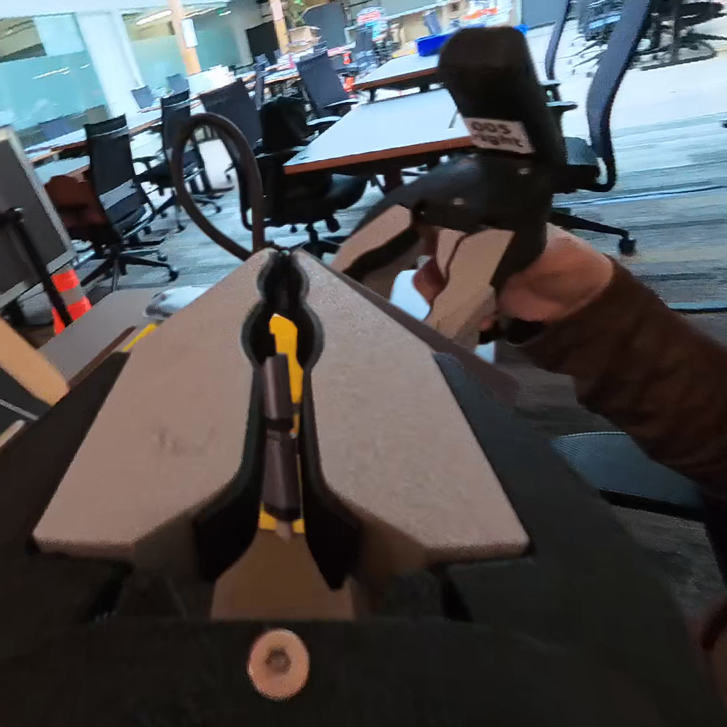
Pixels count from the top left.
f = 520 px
spatial distance pixel 437,566 to pixel 691,722 (inches): 1.0
deeper object, pixel 567,252 vs pixel 66,555: pixel 567,252
pixel 691,722 camera range (inches): 2.3
range to pixel 710,279 (inches): 83.3
Euclidean distance pixel 710,279 to pixel 567,252 (inches): 82.9
less depth (pixel 677,76 vs pixel 437,566): pixel 437,566
depth to pixel 300,301 (inches): 4.4
